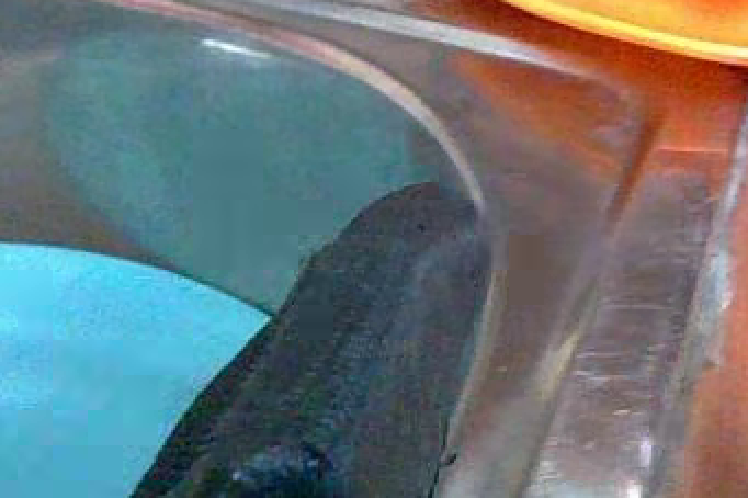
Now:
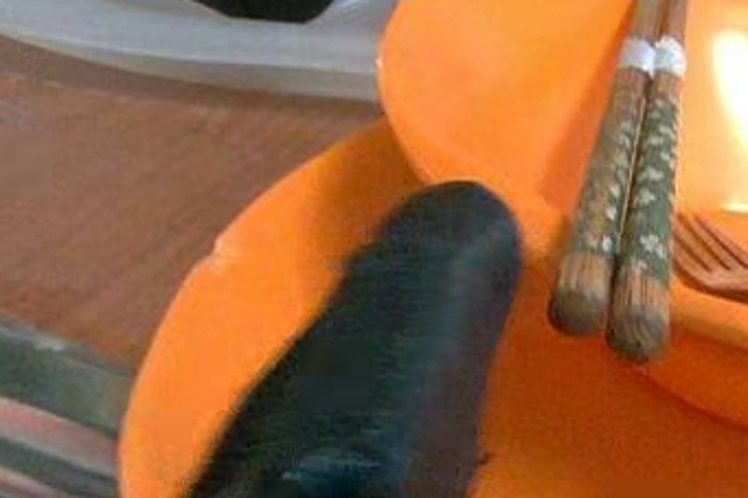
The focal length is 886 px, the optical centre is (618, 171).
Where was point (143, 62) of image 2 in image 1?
out of view
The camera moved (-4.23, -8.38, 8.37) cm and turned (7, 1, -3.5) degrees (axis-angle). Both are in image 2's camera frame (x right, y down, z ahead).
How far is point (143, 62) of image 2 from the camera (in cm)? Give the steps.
Same point in image 1: out of view, so can't triangulate
Estimated depth ≈ 28.8 cm
